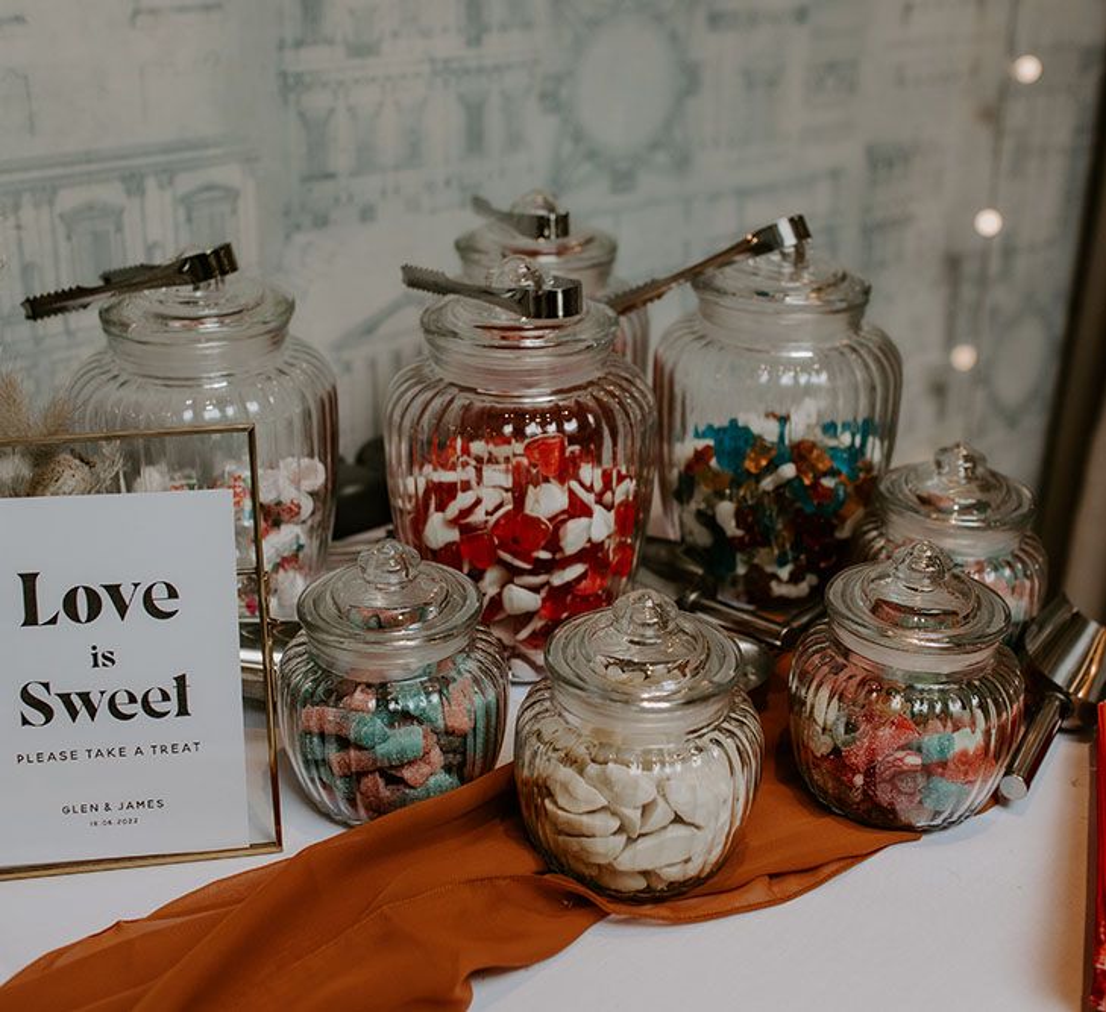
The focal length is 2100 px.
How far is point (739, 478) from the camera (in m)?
1.403
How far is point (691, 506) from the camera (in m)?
1.437
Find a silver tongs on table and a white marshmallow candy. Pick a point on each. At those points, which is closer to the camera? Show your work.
Silver tongs on table: pixel (137, 281), depth ≈ 126.6 cm
White marshmallow candy: pixel (581, 821), depth ≈ 110.8 cm
Comparison: 110.8 < 126.6
Closer to the camera: white marshmallow candy
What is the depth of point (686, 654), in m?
1.125
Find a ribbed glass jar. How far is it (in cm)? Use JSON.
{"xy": [522, 462], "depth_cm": 126.4}
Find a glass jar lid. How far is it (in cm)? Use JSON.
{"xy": [642, 656], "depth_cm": 112.1}
